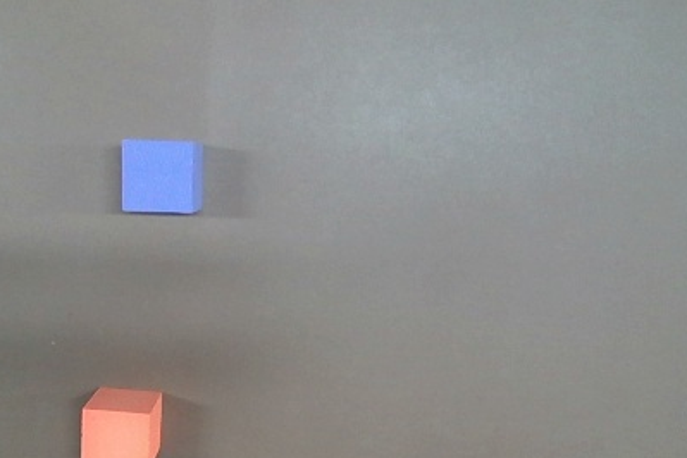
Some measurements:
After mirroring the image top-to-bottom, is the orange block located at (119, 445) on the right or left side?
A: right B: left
B
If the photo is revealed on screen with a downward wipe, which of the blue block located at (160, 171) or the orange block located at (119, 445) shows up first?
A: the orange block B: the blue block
B
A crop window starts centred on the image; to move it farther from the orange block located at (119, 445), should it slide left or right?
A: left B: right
B
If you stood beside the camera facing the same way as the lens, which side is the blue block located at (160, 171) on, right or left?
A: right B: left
B
